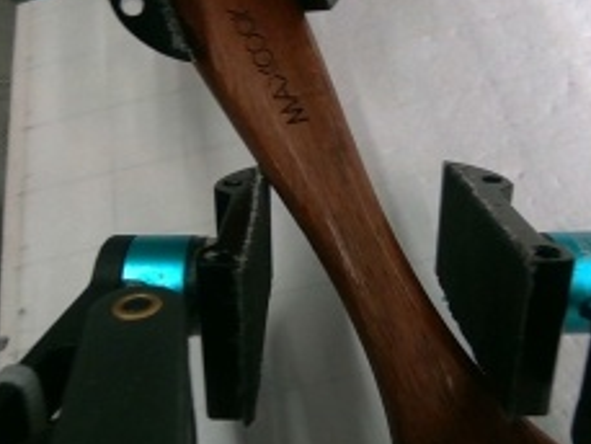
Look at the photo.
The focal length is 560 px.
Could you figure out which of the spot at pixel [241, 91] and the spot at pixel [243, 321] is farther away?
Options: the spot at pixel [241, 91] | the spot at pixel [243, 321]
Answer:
the spot at pixel [241, 91]
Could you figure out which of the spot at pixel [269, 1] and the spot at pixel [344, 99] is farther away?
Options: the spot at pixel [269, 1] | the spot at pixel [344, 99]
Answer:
the spot at pixel [344, 99]
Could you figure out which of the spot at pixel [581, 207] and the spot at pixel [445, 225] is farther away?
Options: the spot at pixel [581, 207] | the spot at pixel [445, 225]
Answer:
the spot at pixel [581, 207]
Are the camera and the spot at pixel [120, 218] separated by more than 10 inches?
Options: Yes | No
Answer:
No
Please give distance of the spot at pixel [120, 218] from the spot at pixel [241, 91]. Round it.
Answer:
2 inches
